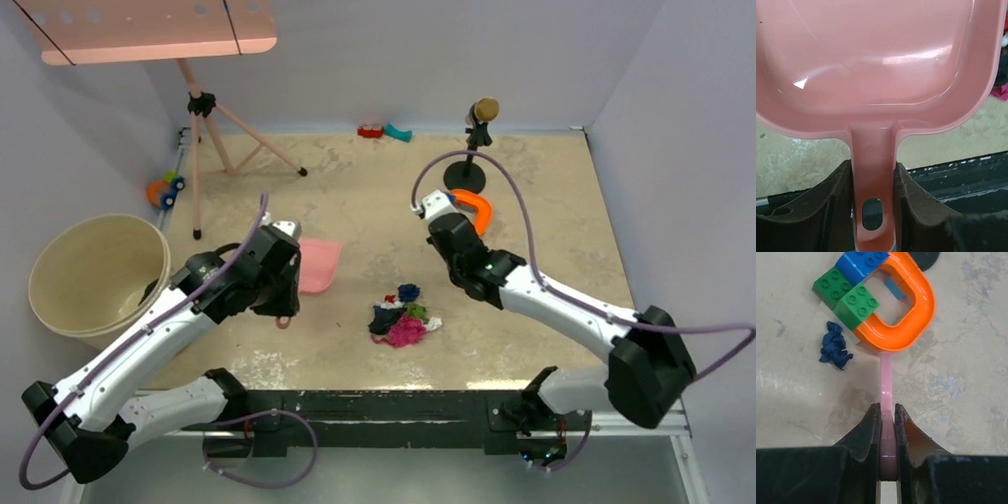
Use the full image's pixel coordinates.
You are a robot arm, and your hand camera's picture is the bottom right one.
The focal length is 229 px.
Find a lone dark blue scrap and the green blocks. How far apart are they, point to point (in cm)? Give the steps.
Lone dark blue scrap: at (833, 347), depth: about 25.8 cm
Green blocks: at (848, 296), depth: about 23.0 cm
Gap in the image plane: about 5.2 cm
Depth gap = 25.8 - 23.0 = 2.8 cm
Straight-line distance = sqrt(gap in the image plane^2 + depth gap^2) = sqrt(5.2^2 + 2.8^2) = 5.9 cm
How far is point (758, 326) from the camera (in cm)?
24.5
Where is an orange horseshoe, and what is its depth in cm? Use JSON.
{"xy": [913, 311], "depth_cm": 29.5}
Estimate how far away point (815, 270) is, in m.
0.278
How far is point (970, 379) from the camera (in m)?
0.385
